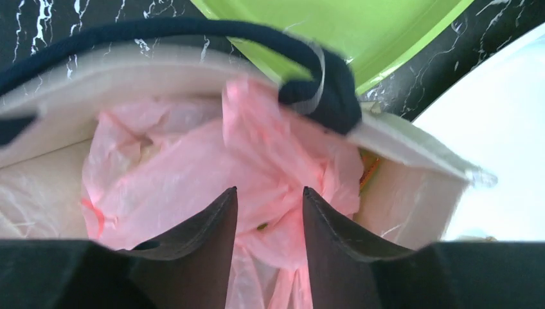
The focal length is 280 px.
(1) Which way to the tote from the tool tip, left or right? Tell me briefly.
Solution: Left for the tote.
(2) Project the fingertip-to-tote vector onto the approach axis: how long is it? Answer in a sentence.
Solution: I'd say 59 millimeters.
